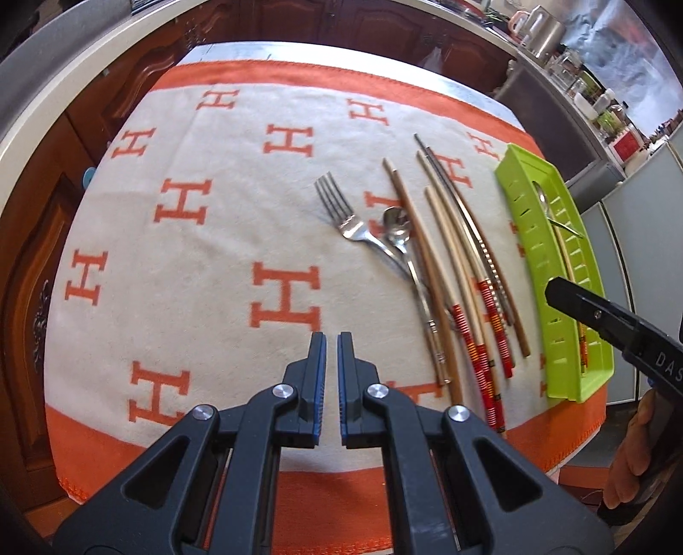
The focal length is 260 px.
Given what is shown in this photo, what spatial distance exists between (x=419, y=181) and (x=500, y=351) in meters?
0.175

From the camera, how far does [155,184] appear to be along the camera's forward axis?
7.15 inches

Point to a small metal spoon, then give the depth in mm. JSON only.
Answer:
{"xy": [397, 226], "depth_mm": 208}

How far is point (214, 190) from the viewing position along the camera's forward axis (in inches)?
7.49

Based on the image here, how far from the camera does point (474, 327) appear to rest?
187 millimetres

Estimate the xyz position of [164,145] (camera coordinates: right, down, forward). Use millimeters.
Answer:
(-167, -120, 198)

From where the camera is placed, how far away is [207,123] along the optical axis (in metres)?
0.217

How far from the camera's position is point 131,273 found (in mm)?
153

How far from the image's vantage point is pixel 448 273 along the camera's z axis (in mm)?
204

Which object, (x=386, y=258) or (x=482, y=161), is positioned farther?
(x=482, y=161)

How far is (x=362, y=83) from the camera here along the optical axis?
293mm

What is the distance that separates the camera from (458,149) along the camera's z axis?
276 mm

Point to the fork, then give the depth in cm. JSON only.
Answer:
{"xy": [342, 214], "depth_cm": 20.4}

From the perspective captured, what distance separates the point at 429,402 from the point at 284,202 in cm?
18.6

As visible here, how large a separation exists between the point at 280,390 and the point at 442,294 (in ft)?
0.510

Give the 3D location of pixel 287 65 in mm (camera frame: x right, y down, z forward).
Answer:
(-65, -284, 283)

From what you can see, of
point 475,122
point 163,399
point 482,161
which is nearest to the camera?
point 163,399

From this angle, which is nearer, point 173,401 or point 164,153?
point 173,401

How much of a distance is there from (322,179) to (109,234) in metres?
0.192
